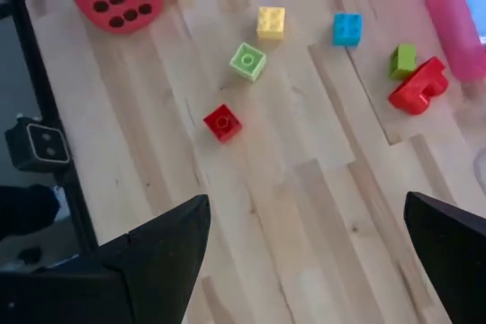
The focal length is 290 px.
Sweeping across the picture rightward, which of the yellow block near <271, 13> or the blue block near <348, 25> gets touched first?
A) the yellow block
B) the blue block
A
Viewed upside down, would the small red square block near <222, 122> look higher in the photo than the pale green block near <248, 59>?
A) yes
B) no
A
For a person standing opposite the camera and facing it, which side of the small red square block near <222, 122> is the blue block near <348, 25> on from their point of view, left or right?
A) left
B) right
A
Suppose the gripper grabbed at its current spot and missed the small red square block near <222, 122>; from the camera's view, was the small red square block near <222, 122> to the left or right of the miss?
A) right
B) left
B
